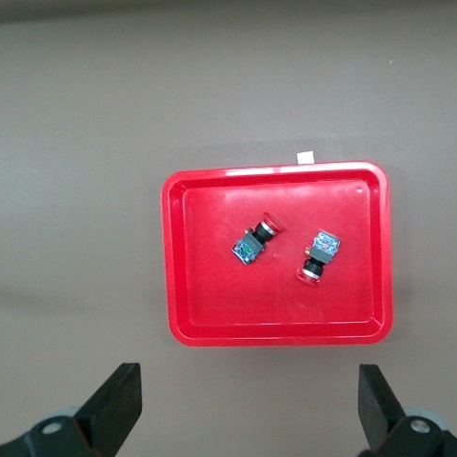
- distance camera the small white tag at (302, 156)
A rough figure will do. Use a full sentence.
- From where the picture was taken, the small white tag at (302, 156) is about 55 cm away.
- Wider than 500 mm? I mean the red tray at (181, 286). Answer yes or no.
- No.
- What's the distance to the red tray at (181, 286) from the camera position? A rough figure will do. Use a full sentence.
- From the lens, the red tray at (181, 286) is about 57 cm away.
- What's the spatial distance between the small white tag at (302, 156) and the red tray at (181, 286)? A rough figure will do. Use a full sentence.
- From the small white tag at (302, 156) to the red tray at (181, 286) it is 27 cm.
